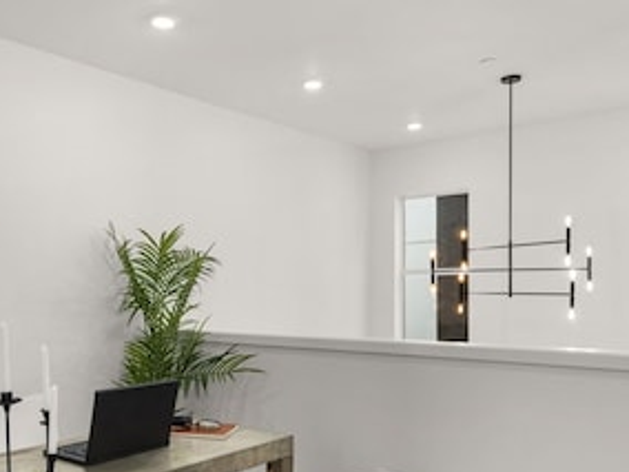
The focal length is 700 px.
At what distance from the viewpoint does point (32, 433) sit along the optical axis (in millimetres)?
2550

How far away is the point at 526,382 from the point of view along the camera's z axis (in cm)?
292

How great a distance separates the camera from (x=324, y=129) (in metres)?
5.79

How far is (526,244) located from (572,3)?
2.19 metres

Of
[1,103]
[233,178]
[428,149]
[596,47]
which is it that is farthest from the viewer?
[428,149]

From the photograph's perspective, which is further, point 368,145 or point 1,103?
point 368,145

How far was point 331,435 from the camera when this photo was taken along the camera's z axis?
342 cm

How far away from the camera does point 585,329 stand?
18.0 ft

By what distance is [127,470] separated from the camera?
2018mm

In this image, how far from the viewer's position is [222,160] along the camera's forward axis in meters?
4.93

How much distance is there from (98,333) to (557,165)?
3.72 metres

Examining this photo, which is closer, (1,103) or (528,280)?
(1,103)

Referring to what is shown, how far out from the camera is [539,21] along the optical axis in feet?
12.1

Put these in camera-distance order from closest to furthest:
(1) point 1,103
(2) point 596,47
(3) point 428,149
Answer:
(1) point 1,103, (2) point 596,47, (3) point 428,149

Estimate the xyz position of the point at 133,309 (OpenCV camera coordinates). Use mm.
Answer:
(-1054, 425, 3948)

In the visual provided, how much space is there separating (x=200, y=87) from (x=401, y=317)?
10.00 feet

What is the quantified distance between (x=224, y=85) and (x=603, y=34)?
2095 mm

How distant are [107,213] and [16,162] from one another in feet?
2.09

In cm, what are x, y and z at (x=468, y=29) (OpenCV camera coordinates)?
(74, -101, 375)

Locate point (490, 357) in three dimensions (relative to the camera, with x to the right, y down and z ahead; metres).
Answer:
(0.71, 0.51, 3.00)

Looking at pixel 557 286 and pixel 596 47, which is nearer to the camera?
pixel 596 47

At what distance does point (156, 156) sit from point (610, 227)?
332cm

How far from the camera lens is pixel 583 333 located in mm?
5500
